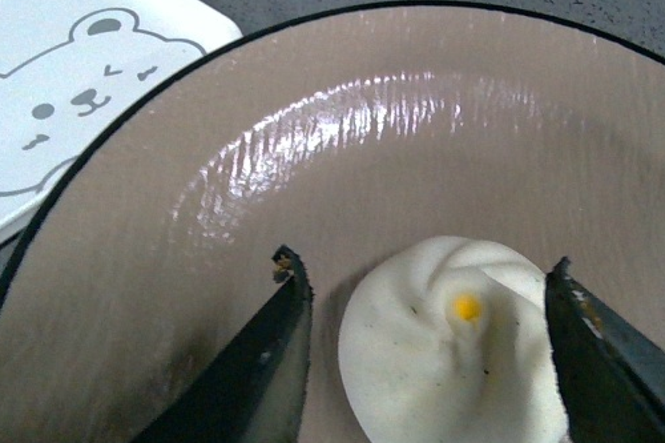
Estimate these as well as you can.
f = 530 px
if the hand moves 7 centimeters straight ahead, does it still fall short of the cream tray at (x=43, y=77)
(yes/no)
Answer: Yes.
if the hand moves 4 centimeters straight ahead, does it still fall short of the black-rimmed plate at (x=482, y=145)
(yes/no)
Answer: Yes.
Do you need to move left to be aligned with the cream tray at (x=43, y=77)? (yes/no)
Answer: Yes.
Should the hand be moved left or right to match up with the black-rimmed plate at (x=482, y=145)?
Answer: Right.
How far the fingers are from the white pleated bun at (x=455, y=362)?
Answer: Roughly 20 millimeters.
